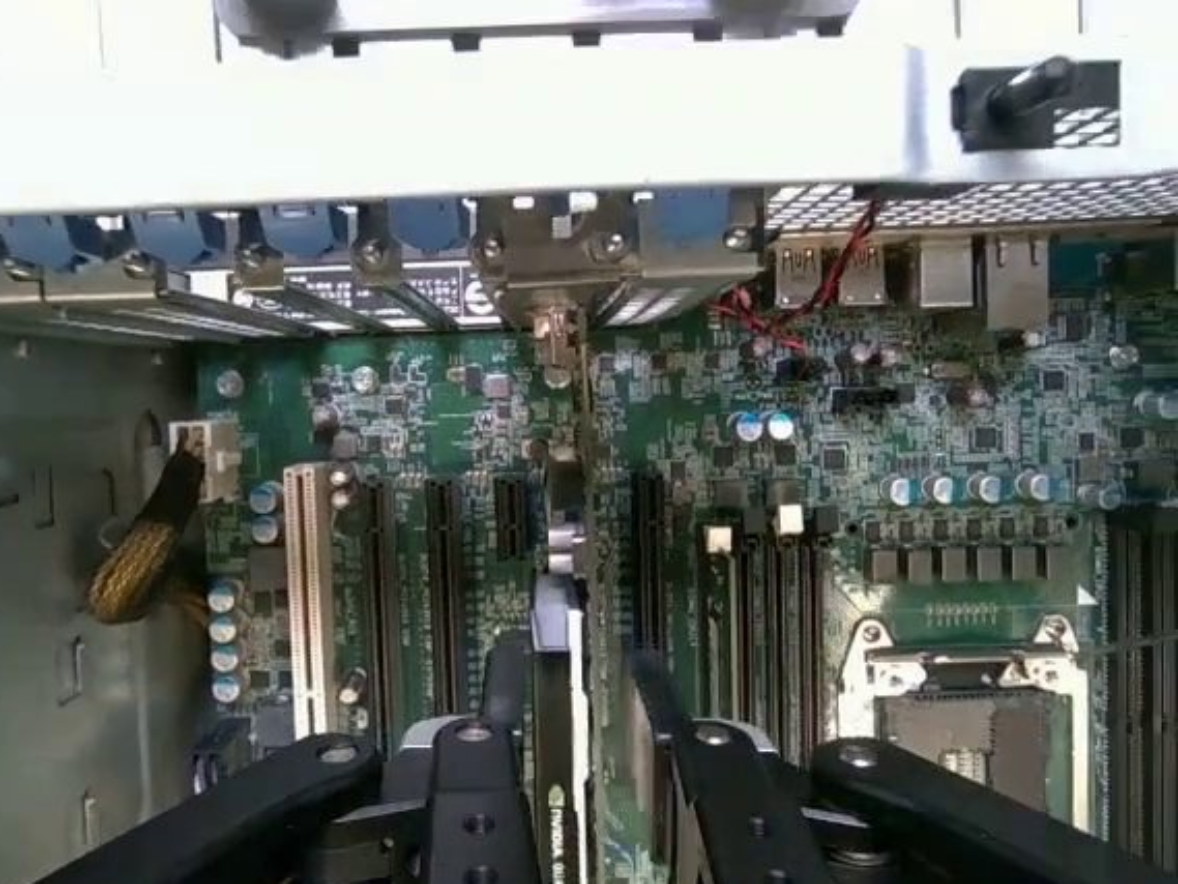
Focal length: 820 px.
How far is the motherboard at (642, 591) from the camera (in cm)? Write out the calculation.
Physical span ≈ 27.6 cm
Endpoints: (213, 639), (1118, 539)
Span in pixels = √((1118 − 213)² + (639 − 539)²) = 911 px
Depth = focal length × physical span ÷ span in pixels = 820 × 27.6 ÷ 911 = 24.8 cm
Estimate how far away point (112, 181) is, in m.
0.10
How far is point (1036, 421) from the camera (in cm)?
24.3
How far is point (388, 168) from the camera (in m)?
0.10
